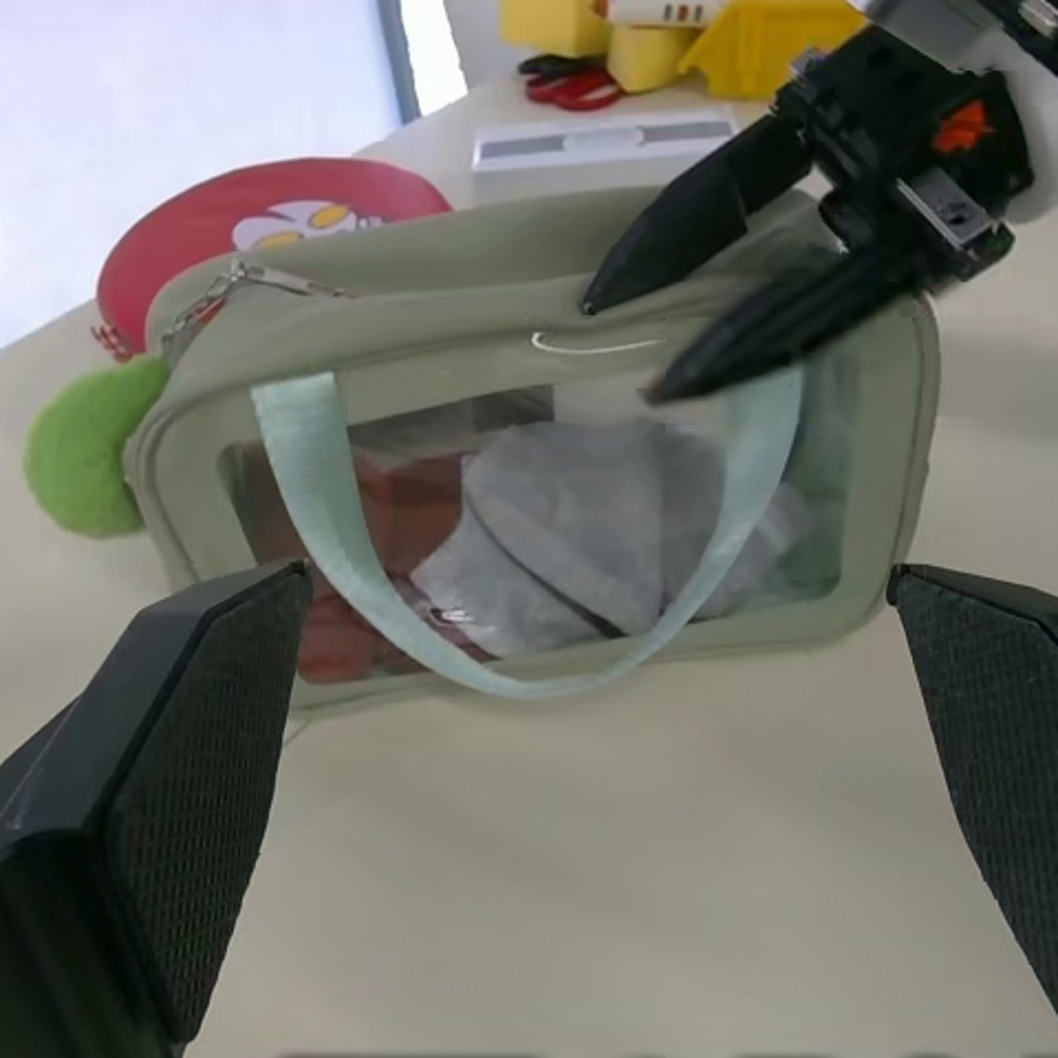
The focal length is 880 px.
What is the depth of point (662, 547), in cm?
31.2
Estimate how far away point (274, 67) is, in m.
0.858
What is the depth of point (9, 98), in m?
0.701
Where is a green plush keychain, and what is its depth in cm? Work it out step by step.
Pixel: (87, 446)
Endpoints: (76, 531), (103, 368)
Apparent span = sqrt((103 - 76)^2 + (531 - 368)^2) = 165 px
Physical span: about 4.8 cm
Depth = focal length * physical span / apparent span = 880 * 4.8 / 165 = 25.6 cm
